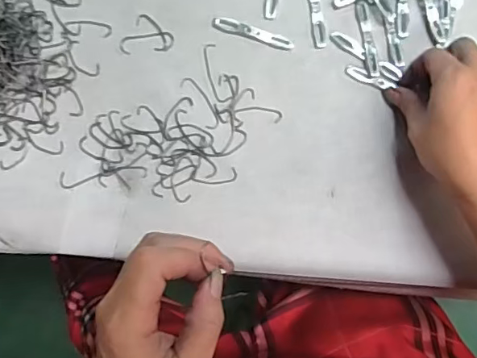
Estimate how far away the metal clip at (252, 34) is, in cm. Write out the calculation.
Edges: (212, 21), (294, 46)
True span ≈ 7.2 cm
Span in pixels = √((294 - 212)² + (46 - 21)²) = 86 px
Focal length ≈ 500 px
Depth = focal length × true span / span in pixels = 500 × 7.2 / 86 = 41.9 cm
